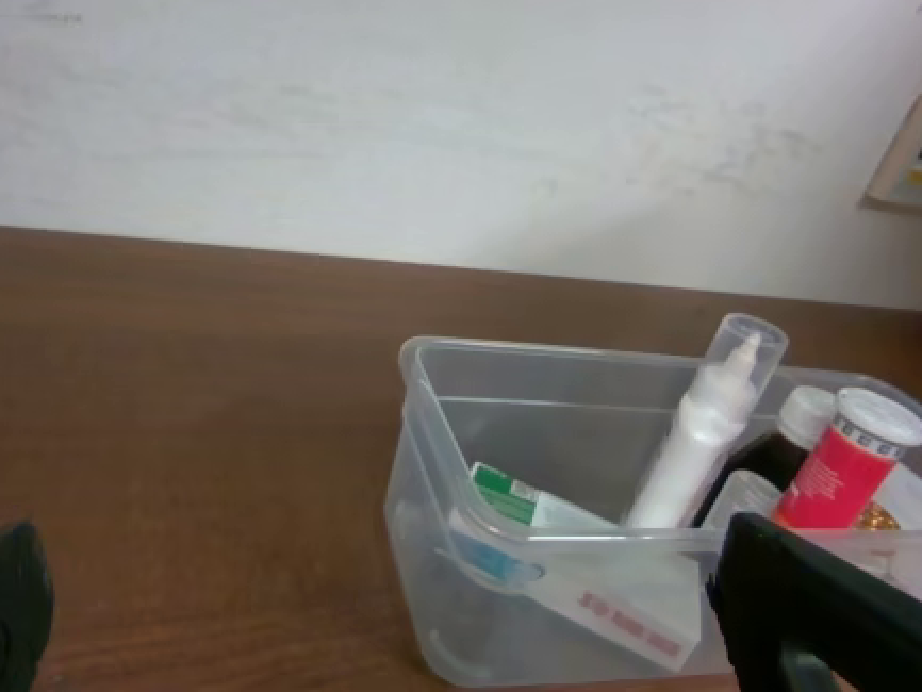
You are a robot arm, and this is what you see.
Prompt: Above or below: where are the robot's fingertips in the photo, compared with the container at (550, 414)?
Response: Below

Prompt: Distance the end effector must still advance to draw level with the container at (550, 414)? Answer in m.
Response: 0.241 m

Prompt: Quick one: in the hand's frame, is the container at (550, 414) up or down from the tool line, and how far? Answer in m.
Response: Down by 0.143 m

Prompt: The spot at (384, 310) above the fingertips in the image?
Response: Yes

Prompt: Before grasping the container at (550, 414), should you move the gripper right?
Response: Yes

